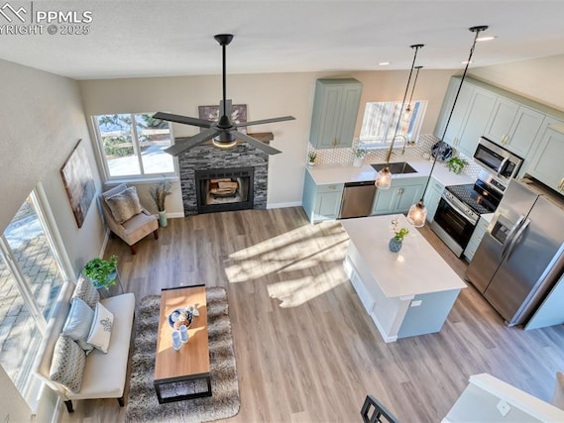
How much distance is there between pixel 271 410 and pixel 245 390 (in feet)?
1.15

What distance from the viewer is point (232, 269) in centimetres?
521

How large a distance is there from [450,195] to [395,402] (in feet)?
11.1

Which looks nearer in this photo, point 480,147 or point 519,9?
point 519,9

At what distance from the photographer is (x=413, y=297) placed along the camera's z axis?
3854 millimetres

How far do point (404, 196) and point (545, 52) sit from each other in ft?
9.53

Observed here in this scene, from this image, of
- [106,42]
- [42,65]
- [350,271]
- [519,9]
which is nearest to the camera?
[519,9]

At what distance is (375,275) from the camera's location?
3.91 metres

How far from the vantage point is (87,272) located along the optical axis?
13.7 ft

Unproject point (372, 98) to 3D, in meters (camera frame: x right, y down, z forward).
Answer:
(1.55, -1.95, 5.85)

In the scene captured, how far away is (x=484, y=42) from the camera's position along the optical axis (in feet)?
9.85

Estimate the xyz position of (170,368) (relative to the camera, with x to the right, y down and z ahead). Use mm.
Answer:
(-1113, 1571, 3428)

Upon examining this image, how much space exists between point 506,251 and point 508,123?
1.80 meters

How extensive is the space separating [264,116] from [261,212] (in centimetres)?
184

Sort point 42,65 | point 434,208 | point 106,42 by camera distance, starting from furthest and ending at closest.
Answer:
point 434,208 → point 42,65 → point 106,42

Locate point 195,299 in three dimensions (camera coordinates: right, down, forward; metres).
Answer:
(-1.04, 1.06, 4.12)

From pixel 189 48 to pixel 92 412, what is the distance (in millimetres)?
3601

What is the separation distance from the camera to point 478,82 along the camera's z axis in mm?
5335

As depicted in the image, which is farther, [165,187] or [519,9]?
[165,187]

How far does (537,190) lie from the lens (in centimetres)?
405

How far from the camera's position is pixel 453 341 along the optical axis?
14.1 feet

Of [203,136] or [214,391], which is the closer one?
[203,136]

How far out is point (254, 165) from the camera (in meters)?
6.13
